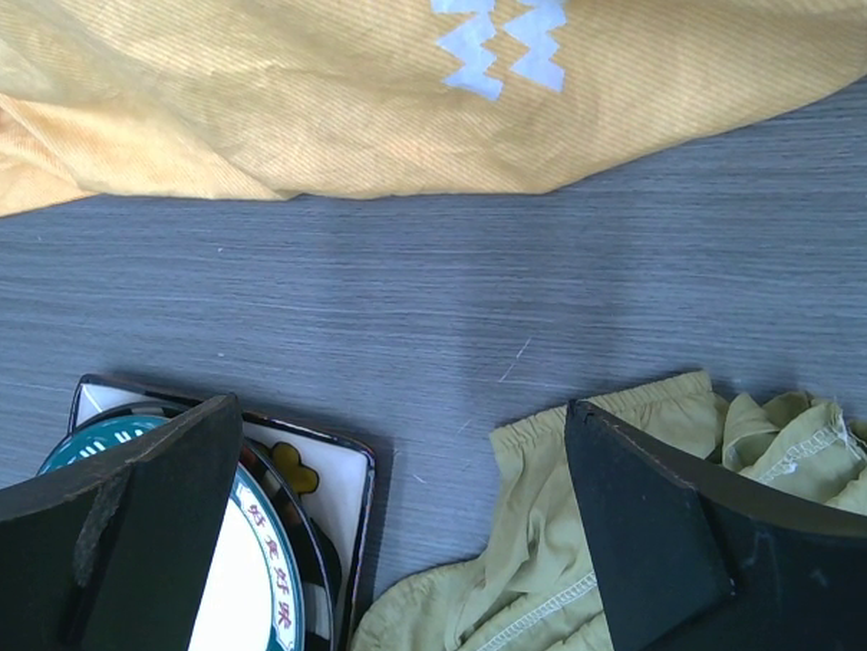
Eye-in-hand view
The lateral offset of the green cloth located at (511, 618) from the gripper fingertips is 5 cm to the right.
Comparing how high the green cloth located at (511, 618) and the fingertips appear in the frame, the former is lower.
